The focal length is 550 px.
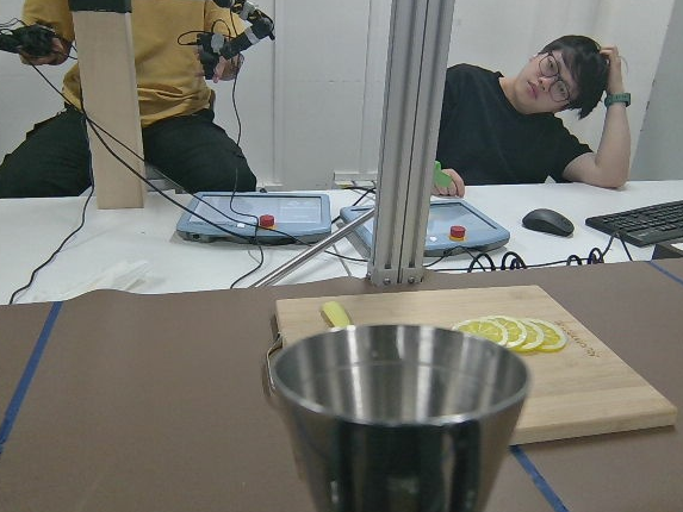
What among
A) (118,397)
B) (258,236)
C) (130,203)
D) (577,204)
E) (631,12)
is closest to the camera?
(118,397)

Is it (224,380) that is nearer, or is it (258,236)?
(224,380)

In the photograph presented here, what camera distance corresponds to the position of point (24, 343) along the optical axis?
553mm

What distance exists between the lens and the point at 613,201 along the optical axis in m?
1.416

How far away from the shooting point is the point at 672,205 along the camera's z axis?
4.432ft

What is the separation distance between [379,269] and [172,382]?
0.282m

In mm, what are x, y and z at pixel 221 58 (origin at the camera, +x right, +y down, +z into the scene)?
(-275, -451, 1261)

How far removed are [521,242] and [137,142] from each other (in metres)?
0.825

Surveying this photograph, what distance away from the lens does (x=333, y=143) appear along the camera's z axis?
259.9 centimetres

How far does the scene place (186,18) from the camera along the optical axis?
4.933 feet

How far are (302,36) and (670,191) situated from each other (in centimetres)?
156.3

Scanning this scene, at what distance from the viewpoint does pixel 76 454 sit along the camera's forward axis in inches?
16.73

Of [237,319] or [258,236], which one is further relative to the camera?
[258,236]

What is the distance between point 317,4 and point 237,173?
1.261 meters

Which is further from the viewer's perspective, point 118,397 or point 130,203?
point 130,203

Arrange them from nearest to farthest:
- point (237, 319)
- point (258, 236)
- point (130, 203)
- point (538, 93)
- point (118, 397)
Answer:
point (118, 397), point (237, 319), point (258, 236), point (130, 203), point (538, 93)

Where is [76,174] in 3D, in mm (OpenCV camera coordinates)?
(-646, -200, 1354)

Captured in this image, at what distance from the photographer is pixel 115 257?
38.38 inches

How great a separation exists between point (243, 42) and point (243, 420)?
36.57 inches

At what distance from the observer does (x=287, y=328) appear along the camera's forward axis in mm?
567

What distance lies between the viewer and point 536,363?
1.750ft

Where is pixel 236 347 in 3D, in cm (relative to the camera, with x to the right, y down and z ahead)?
(-10.6, 9.2, 56.4)

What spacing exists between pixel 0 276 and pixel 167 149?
680 millimetres
